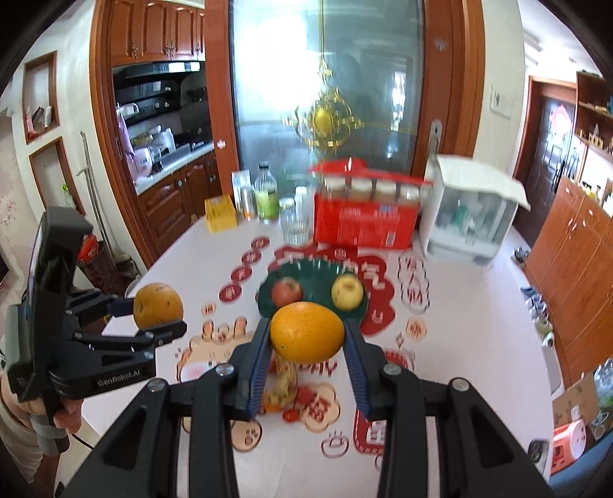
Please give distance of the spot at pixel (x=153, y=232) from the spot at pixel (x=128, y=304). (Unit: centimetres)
141.5
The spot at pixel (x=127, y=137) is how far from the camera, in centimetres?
90.3
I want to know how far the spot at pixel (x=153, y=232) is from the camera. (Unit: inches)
50.9
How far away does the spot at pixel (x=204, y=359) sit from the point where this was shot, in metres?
0.406
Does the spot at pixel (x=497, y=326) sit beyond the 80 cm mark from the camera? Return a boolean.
false
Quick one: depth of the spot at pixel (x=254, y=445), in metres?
0.289
